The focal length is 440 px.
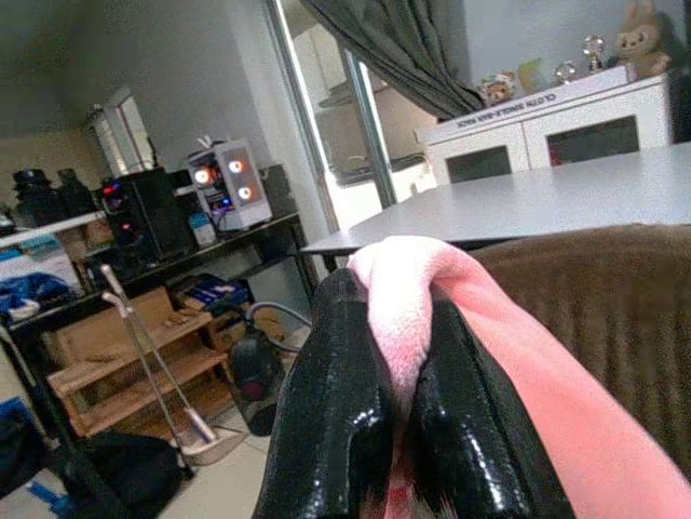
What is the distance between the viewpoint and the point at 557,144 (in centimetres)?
125.5

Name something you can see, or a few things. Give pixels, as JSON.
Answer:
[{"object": "pink fabric", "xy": [517, 368]}]

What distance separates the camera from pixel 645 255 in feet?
1.841

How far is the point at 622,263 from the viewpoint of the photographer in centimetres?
57.6

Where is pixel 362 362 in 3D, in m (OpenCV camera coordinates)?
(0.002, 0.015, 0.063)

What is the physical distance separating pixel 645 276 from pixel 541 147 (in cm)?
83.9

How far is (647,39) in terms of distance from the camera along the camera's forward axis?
4.015ft

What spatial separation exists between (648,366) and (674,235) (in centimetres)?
17.4

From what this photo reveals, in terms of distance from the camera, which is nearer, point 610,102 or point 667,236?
point 667,236

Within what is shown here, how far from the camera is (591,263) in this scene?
0.603 metres

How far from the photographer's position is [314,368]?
63 millimetres

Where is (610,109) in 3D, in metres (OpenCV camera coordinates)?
(0.694, -0.386, 1.145)

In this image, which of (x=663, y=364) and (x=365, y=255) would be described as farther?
(x=663, y=364)

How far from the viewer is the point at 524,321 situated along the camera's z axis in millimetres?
113

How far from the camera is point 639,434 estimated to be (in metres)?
0.104

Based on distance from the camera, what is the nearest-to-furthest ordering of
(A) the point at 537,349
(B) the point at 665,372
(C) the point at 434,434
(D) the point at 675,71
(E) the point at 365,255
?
(C) the point at 434,434 < (E) the point at 365,255 < (A) the point at 537,349 < (B) the point at 665,372 < (D) the point at 675,71

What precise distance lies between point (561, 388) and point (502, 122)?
138.7cm

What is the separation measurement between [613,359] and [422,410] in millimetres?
602
